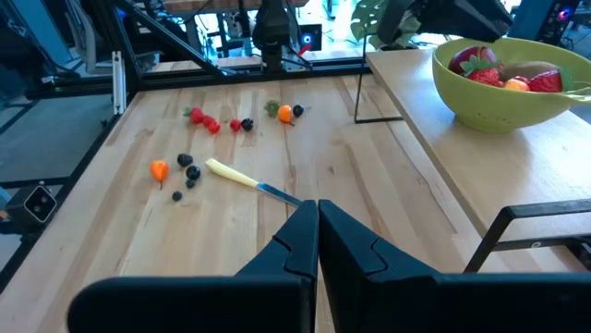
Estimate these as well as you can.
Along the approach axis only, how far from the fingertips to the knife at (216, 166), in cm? 38.6 cm
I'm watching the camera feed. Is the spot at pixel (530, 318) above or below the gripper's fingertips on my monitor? Below
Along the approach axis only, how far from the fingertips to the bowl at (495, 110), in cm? 19.1 cm
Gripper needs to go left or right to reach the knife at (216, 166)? Left
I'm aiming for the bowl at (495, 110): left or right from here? Right
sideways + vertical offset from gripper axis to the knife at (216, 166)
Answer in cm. Left 14.4 cm, down 12.8 cm
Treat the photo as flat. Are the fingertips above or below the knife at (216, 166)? Below
